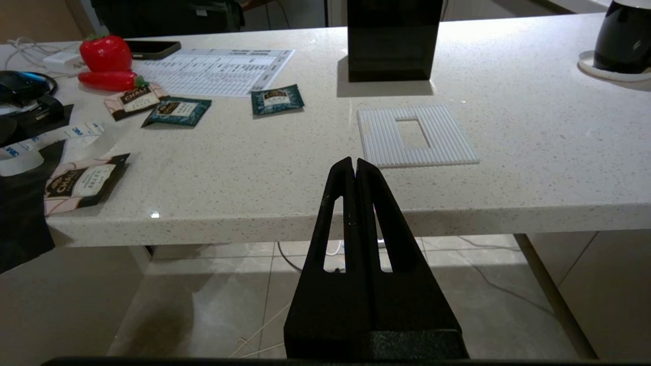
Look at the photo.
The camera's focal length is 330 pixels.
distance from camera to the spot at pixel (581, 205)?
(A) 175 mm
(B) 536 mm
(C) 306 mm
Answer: C
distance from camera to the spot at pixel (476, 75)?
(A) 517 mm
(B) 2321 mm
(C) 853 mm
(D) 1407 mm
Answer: A
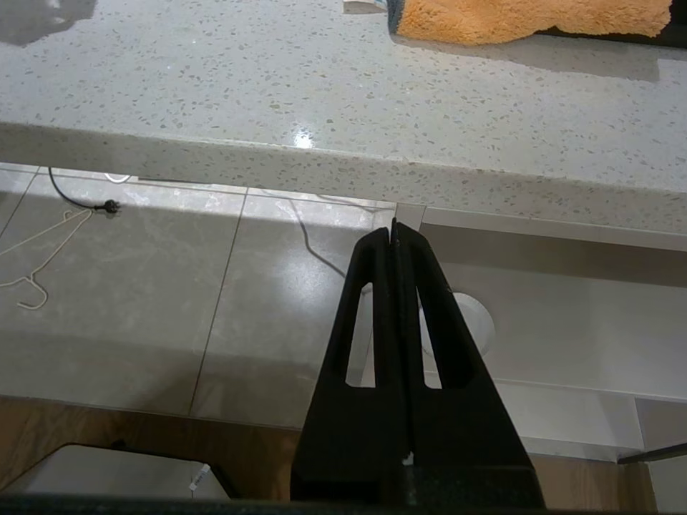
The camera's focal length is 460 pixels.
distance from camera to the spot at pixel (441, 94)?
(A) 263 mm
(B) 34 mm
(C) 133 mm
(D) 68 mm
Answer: A
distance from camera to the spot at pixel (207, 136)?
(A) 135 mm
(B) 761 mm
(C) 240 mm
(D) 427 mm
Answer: C
